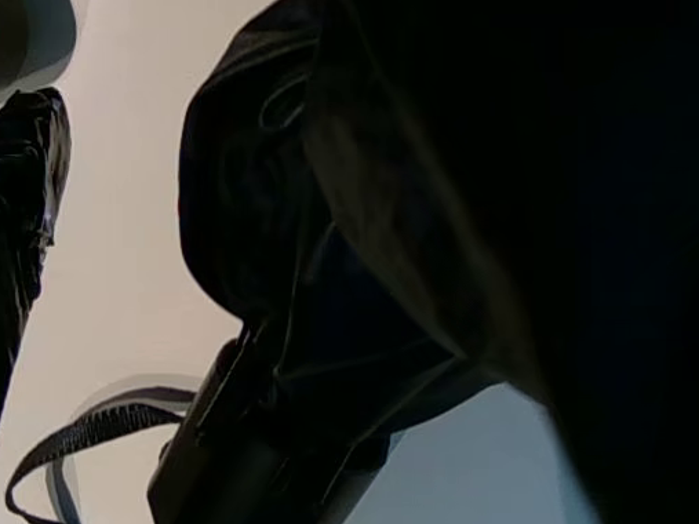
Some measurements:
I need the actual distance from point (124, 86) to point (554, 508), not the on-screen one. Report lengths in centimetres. 13.6 centimetres
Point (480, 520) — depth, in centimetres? 20.5 centimetres
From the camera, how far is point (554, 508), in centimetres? 19.9 centimetres
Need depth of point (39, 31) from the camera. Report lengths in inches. 7.9 inches
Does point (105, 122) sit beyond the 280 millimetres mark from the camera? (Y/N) N
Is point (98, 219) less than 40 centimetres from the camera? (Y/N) Y
